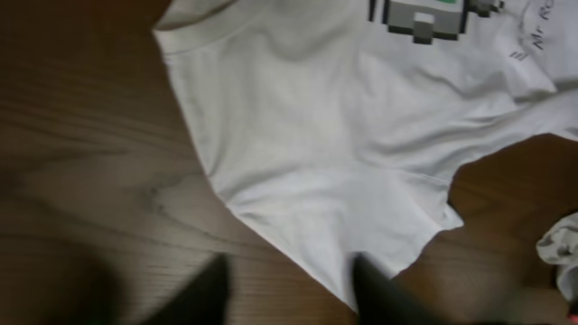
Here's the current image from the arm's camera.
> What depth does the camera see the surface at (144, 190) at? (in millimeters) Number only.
227
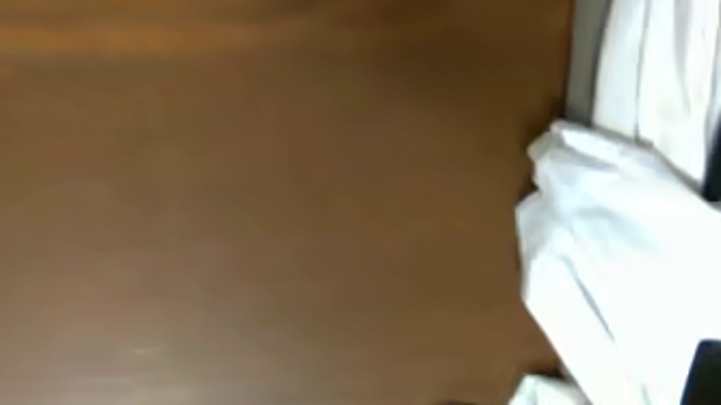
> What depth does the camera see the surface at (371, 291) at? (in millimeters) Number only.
326
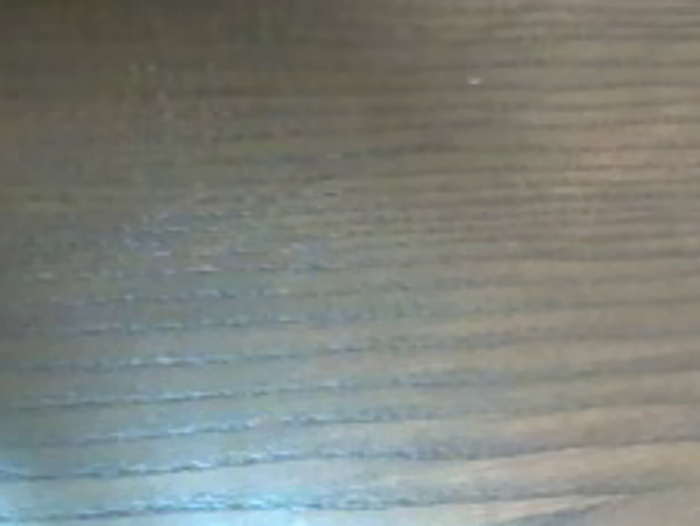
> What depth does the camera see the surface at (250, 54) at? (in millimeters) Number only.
208
